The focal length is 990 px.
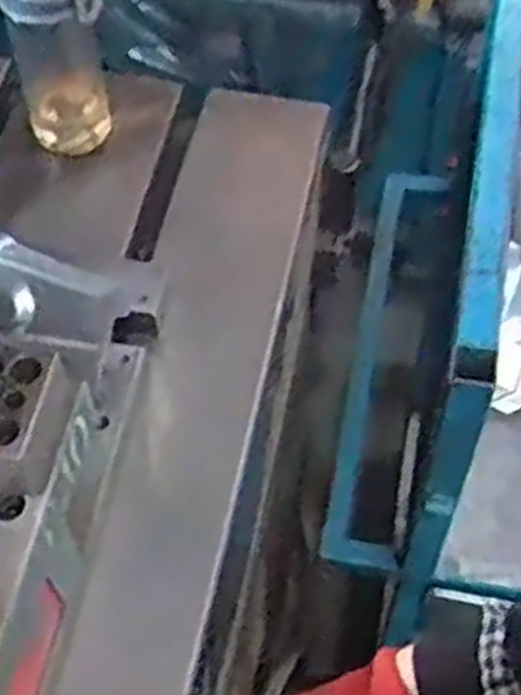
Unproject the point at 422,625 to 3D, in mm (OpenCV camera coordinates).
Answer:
(189, 324, 1128)

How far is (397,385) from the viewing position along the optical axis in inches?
70.11

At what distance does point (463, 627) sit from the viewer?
1106 mm

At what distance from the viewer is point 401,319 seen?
1732 millimetres

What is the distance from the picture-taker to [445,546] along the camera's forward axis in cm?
108.0

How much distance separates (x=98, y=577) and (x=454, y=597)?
563mm

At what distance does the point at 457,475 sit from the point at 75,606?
0.43m

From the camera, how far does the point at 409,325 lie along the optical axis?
68.63 inches

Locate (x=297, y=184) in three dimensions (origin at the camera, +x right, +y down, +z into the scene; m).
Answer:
(0.033, -0.142, 0.892)

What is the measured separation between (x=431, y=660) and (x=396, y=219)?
73.2 cm

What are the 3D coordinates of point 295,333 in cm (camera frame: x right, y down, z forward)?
(3.1, -1.2, 88.5)

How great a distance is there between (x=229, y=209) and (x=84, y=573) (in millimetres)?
353

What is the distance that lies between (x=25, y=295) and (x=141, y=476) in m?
0.15

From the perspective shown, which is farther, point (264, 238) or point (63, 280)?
point (264, 238)

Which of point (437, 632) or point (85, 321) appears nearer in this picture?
point (85, 321)

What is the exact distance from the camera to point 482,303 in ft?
2.80

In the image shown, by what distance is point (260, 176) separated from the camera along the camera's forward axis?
0.88 metres

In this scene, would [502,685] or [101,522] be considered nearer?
[502,685]

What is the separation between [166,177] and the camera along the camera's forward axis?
34.36 inches

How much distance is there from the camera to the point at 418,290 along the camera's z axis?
1707 millimetres

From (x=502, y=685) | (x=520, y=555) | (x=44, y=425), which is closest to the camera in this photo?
(x=502, y=685)

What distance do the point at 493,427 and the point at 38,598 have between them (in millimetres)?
753

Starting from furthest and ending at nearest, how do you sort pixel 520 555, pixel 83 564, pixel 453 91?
pixel 453 91 > pixel 520 555 > pixel 83 564
